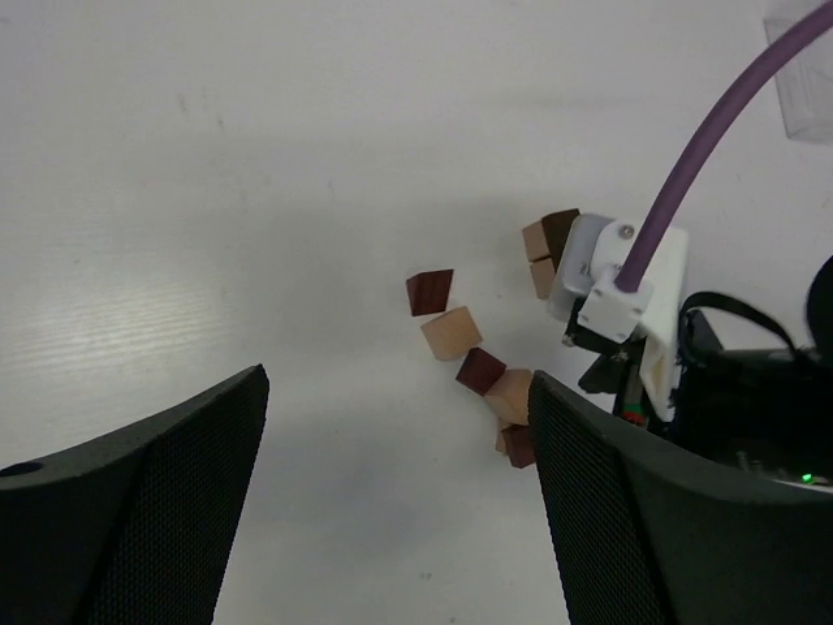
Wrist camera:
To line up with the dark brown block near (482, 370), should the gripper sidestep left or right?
right
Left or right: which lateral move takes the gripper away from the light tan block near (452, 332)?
left
